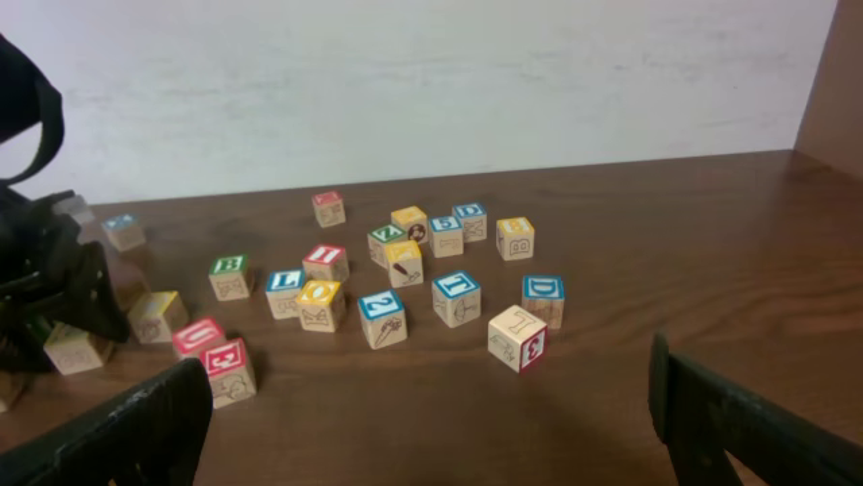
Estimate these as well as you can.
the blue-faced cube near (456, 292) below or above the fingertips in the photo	Above
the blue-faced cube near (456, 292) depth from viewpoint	34.4 centimeters
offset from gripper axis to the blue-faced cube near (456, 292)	Right 2.1 centimeters and down 10.8 centimeters
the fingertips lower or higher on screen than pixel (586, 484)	Higher
